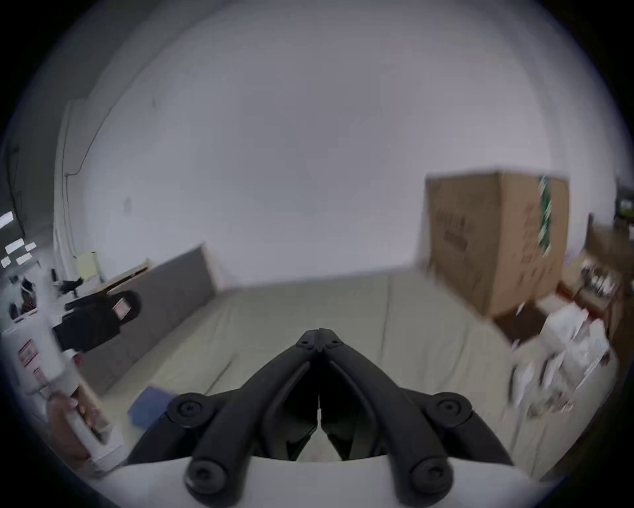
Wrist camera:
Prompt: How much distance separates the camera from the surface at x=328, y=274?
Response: Looks like 1154 mm.

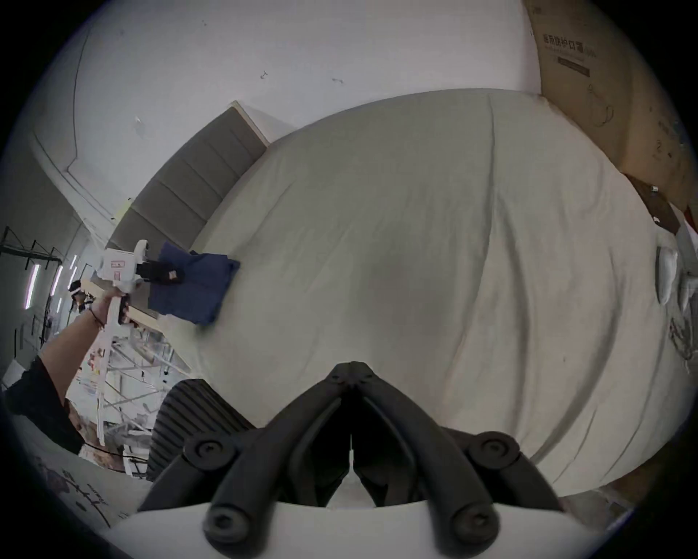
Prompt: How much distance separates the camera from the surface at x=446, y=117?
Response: Looks like 415 mm.

